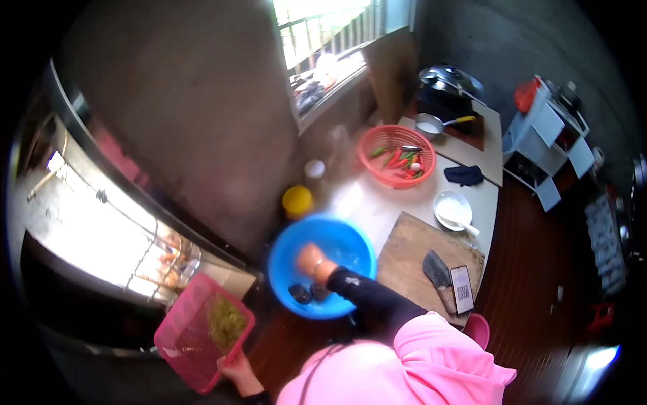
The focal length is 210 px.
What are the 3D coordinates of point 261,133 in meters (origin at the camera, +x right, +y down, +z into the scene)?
(-0.181, -0.183, 0.477)

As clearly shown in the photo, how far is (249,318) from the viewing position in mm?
444

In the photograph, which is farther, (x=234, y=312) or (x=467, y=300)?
(x=467, y=300)

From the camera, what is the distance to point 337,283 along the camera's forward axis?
1.358 ft

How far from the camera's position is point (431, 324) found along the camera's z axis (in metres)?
0.237

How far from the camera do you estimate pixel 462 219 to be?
71.5 centimetres

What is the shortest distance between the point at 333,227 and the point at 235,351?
0.507m

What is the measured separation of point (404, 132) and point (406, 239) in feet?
1.705

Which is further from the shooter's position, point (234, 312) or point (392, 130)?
point (392, 130)

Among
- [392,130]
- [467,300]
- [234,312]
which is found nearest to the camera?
[234,312]

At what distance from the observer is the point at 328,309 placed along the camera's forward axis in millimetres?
578

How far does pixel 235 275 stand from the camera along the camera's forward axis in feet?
4.772

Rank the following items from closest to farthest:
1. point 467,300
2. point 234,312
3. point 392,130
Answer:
1. point 234,312
2. point 467,300
3. point 392,130

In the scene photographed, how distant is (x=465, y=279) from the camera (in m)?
0.575

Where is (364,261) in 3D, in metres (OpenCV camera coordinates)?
(0.105, 0.182, 0.670)

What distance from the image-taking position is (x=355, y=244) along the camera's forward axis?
70.6 centimetres

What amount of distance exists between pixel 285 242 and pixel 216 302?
0.304 m

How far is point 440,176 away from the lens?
855 mm

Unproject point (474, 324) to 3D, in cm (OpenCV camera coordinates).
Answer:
(84.4, 69.7, 86.8)

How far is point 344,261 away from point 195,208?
1.611ft

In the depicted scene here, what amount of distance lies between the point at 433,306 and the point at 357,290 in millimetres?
354

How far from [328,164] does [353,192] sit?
0.158m
